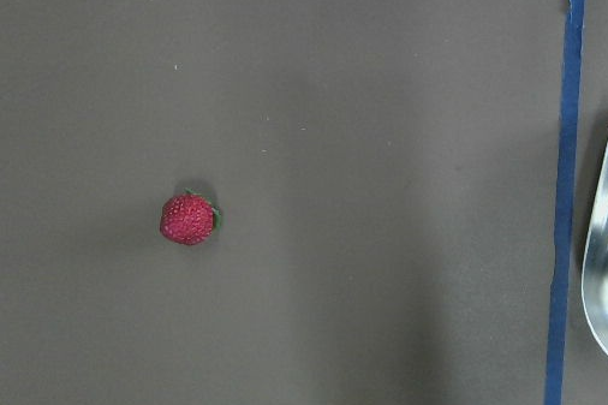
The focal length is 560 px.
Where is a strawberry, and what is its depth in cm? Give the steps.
Pixel: (190, 219)
Edges: (167, 202), (207, 237)
Apparent span = sqrt((207 - 167)^2 + (237 - 202)^2) = 53 px
Actual span ≈ 3.2 cm
Distance from the camera = focal length * actual span / apparent span = 560 * 3.2 / 53 = 33.8 cm
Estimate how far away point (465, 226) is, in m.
0.336
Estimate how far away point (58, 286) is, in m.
0.378
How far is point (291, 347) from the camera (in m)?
0.360
